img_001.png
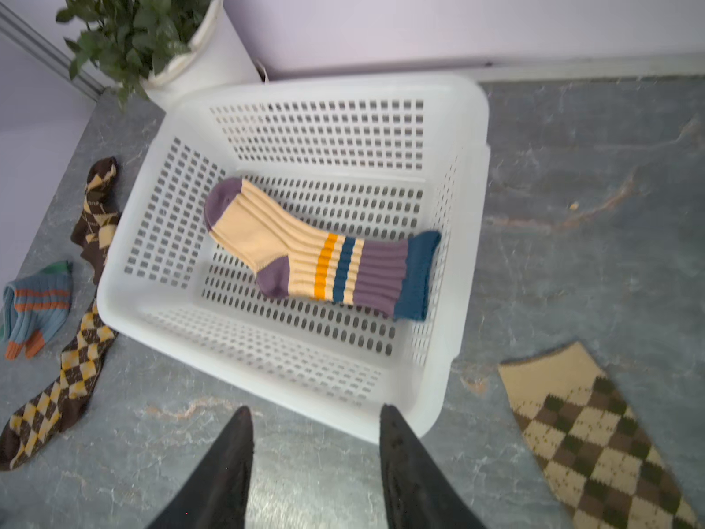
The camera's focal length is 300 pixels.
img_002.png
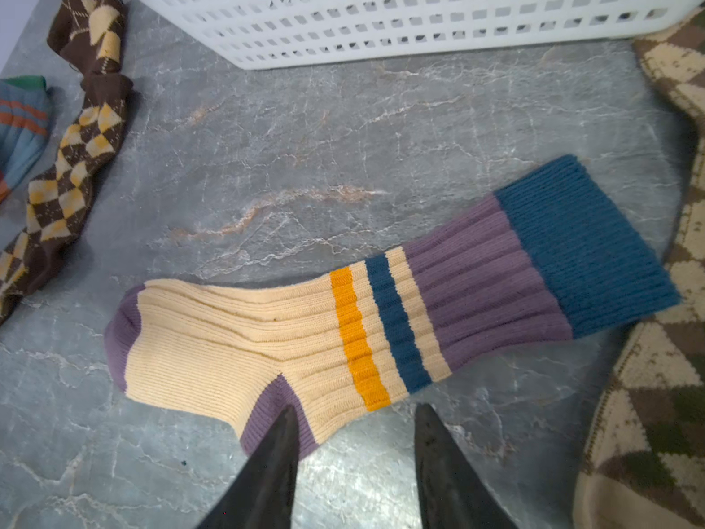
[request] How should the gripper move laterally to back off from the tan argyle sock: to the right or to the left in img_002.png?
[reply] Left.
